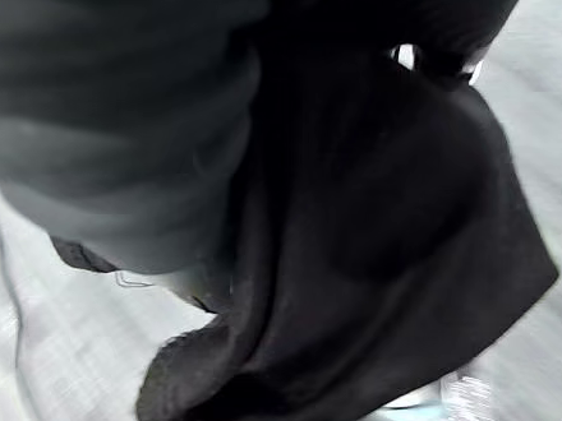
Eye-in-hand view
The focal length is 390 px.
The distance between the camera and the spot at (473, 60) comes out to 0.10 metres.
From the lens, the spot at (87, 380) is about 0.68 metres away.
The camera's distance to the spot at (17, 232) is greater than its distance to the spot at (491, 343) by 0.73 metres.
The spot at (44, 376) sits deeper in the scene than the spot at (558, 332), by 0.19 metres.
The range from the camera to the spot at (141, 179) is 0.07 metres.
